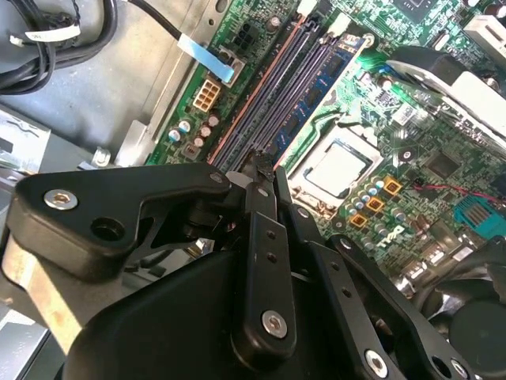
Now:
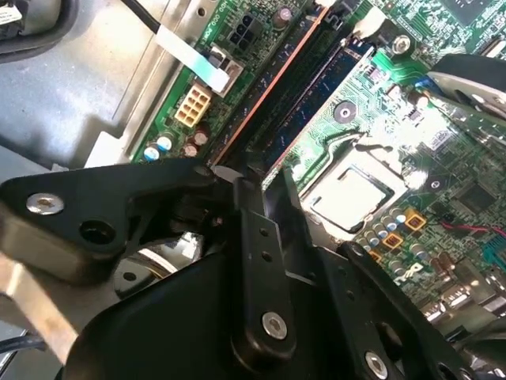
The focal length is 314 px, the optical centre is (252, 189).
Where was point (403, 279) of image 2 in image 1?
[388, 240]
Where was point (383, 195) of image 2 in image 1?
[364, 164]
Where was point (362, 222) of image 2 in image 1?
[348, 189]
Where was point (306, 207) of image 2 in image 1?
[300, 178]
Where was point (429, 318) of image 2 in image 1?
[413, 276]
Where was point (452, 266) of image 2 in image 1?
[427, 225]
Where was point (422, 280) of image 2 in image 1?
[405, 241]
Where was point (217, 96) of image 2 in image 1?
[225, 87]
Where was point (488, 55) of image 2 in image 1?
[436, 45]
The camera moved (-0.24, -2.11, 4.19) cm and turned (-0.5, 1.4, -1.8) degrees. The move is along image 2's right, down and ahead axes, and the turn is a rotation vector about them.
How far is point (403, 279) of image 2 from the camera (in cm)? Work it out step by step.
In image 1: (388, 240)
Lens distortion: small
With the camera's turn undone = (388, 240) rotated by (0.5, -1.4, 1.8) degrees = (377, 241)
Disparity in y = 241 - 279 = -38 px
Pixels from centre = 241 - 189 = 52 px
Depth = (focal length * move down - pixels from centre * move ahead) / disparity = (314 * (-2.11) - 52 * 4.19) / (-38) = (-662.54 - 217.88) / (-38) = -880.42 / (-38) = 23.2 cm
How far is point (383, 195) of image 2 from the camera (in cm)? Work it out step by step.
In image 1: (364, 164)
Lens distortion: small
With the camera's turn undone = (364, 164) rotated by (0.5, -1.4, 1.8) degrees = (356, 165)
Disparity in y = 165 - 195 = -30 px
Pixels from centre = 165 - 189 = -24 px
Depth = (focal length * move down - pixels from centre * move ahead) / disparity = (314 * (-2.11) - (-24) * 4.19) / (-30) = (-662.54 - (-100.56)) / (-30) = -561.98 / (-30) = 18.7 cm
